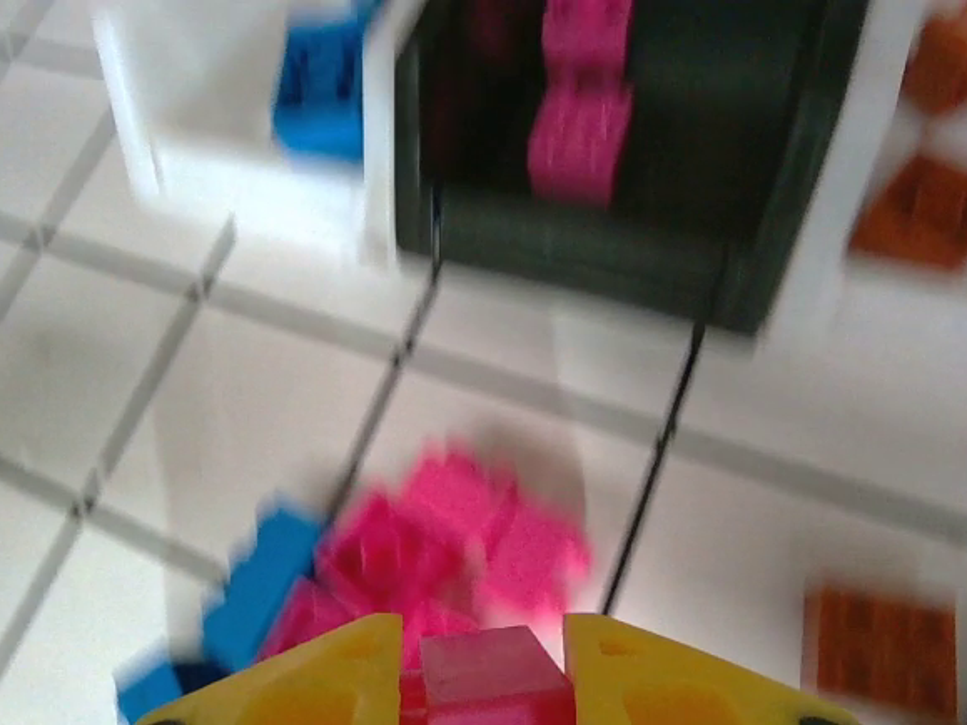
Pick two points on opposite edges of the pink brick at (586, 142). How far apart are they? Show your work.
True size ≈ 3.4 cm
Opposite edges: (531, 130), (621, 150)
Size in pixels = √((621 − 531)² + (150 − 130)²) = 92 px
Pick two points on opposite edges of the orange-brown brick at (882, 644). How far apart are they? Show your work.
True size ≈ 2.6 cm
Opposite edges: (873, 701), (891, 599)
Size in pixels = √((891 − 873)² + (701 − 599)²) = 104 px
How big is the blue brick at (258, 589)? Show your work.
True size ≈ 4.8 cm
Opposite edges: (217, 660), (302, 516)
Size in pixels = √((302 − 217)² + (660 − 516)²) = 167 px
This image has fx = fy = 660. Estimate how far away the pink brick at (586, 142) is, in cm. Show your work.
Depth = focal length × true size ÷ size in pixels = 660 × 3.4 ÷ 92 = 24.4 cm
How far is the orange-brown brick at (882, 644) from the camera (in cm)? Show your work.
Depth = focal length × true size ÷ size in pixels = 660 × 2.6 ÷ 104 = 16.5 cm
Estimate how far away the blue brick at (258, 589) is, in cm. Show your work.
Depth = focal length × true size ÷ size in pixels = 660 × 4.8 ÷ 167 = 19.0 cm
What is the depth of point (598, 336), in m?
0.234
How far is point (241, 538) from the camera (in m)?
0.240
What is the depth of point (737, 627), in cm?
19.5
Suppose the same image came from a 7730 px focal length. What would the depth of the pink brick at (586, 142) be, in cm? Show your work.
Depth = focal length × true size ÷ size in pixels = 7730 × 3.4 ÷ 92 = 285.7 cm
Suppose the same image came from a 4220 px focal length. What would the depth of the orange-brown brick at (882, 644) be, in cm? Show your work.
Depth = focal length × true size ÷ size in pixels = 4220 × 2.6 ÷ 104 = 105.5 cm
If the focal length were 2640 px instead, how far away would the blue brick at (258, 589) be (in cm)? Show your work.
Depth = focal length × true size ÷ size in pixels = 2640 × 4.8 ÷ 167 = 75.9 cm
